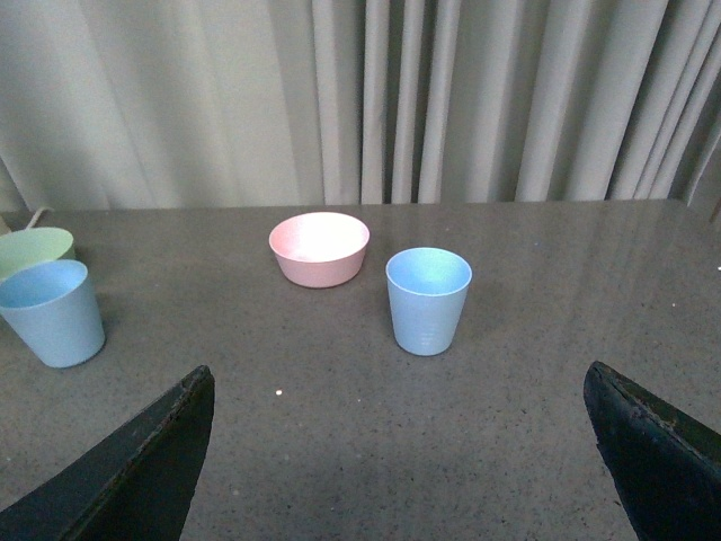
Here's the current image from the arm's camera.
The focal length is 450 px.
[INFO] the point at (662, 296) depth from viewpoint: 503 millimeters
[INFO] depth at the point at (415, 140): 663 millimeters
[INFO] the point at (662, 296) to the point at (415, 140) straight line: 380 millimeters
